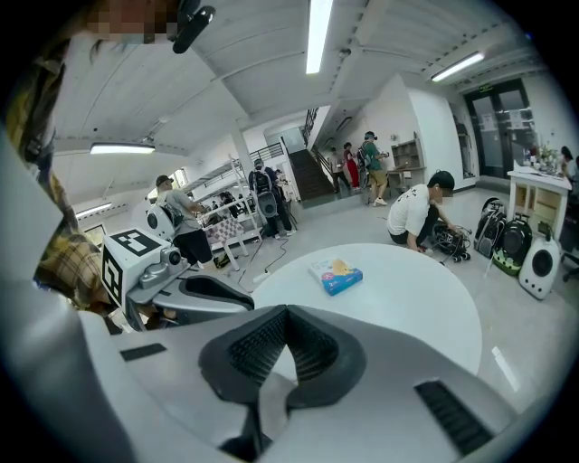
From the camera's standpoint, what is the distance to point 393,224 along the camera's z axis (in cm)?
112.0

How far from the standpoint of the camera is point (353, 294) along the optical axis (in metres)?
0.26

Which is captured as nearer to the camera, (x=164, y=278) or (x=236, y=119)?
(x=164, y=278)

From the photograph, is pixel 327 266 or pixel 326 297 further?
pixel 327 266

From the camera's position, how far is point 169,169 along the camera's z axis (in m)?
2.84

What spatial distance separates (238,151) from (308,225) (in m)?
2.40

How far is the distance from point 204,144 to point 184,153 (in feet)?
1.86

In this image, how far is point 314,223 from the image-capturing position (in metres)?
3.08

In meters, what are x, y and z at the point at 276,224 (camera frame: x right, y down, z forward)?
(-0.265, -0.249, 2.822)

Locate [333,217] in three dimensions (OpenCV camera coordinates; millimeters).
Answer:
(1028, -448, 3081)

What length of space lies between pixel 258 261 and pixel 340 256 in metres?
1.84

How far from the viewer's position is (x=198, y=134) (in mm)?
2354

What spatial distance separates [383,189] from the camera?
273.4 centimetres

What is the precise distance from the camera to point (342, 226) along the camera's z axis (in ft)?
7.97

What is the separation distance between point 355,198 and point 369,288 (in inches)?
138.40

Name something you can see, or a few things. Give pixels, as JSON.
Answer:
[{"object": "staircase", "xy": [312, 176]}, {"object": "white shirt", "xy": [416, 212]}]

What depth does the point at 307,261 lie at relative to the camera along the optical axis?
43.3 cm

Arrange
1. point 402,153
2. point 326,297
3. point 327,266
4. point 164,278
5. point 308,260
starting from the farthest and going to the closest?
point 402,153, point 308,260, point 327,266, point 326,297, point 164,278
